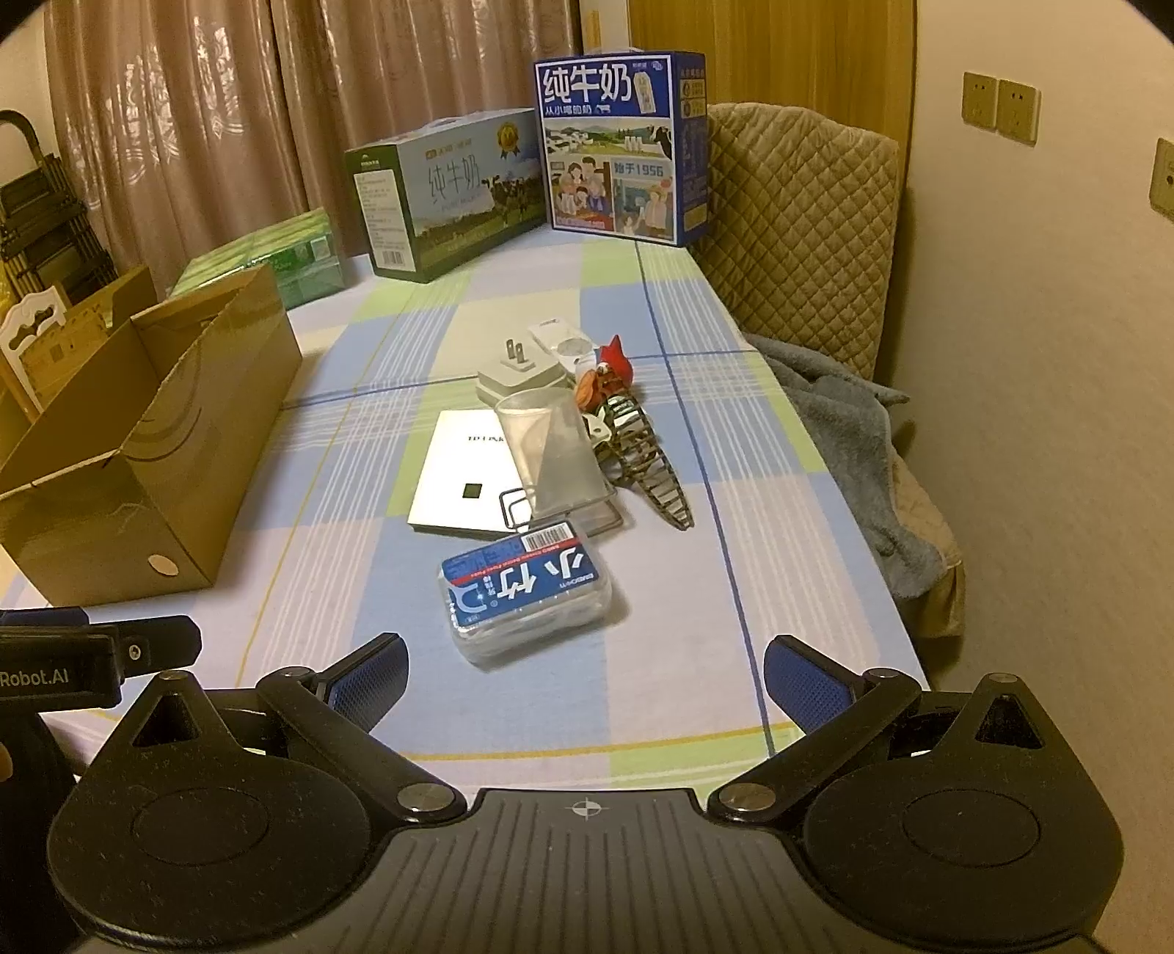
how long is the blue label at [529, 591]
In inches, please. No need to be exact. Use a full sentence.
Judging from the image, the blue label at [529, 591] is about 3 in long.

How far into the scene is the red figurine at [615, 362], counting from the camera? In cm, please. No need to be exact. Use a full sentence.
The distance between the lens and the red figurine at [615, 362] is 41 cm.

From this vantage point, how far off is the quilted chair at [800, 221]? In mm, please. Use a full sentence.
The quilted chair at [800, 221] appears at a camera distance of 742 mm.

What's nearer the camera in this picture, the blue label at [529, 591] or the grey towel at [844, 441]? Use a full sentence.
When the blue label at [529, 591] and the grey towel at [844, 441] are compared by distance to the camera, the closer is the blue label.

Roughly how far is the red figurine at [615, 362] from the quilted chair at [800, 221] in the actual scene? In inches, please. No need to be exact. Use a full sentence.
The Euclidean distance from the red figurine at [615, 362] to the quilted chair at [800, 221] measures 23 in.

